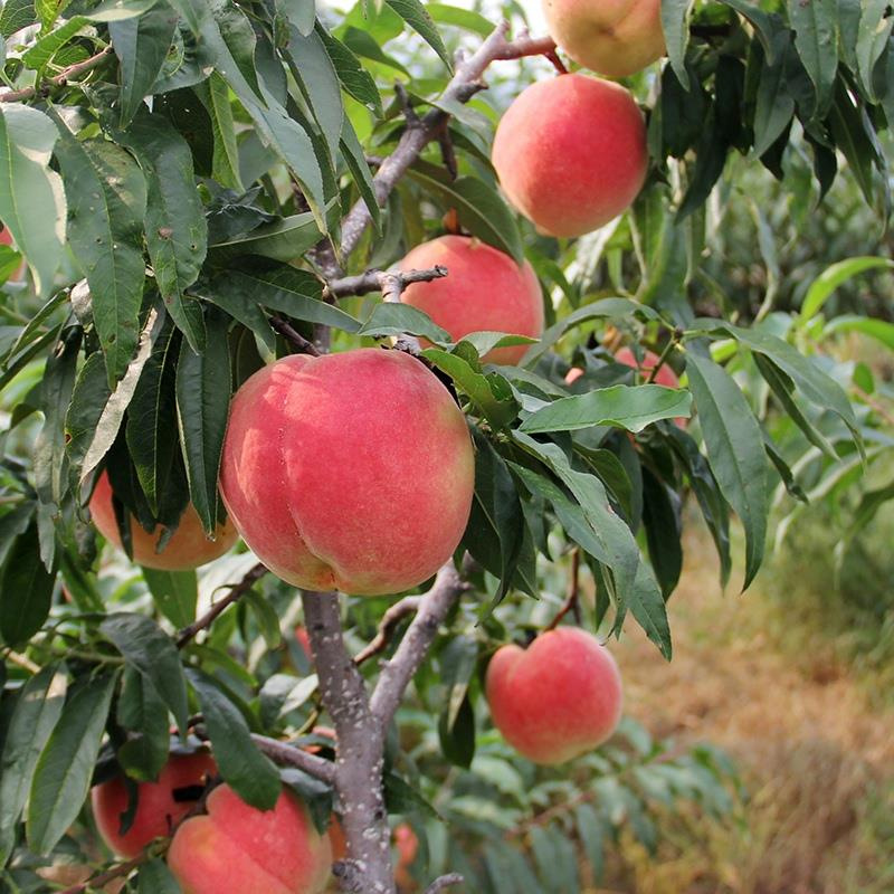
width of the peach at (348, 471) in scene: 0.094 metres
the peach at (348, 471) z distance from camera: 0.602 metres
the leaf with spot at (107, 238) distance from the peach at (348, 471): 0.123 metres
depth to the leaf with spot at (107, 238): 0.540 metres
